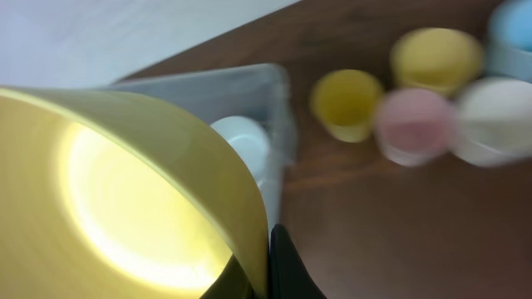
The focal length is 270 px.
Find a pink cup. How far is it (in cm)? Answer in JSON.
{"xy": [414, 113], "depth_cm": 29.7}
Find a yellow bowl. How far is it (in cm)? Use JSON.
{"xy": [131, 207], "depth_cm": 13.1}
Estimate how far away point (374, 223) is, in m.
0.339
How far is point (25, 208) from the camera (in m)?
0.118
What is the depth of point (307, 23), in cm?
47.4
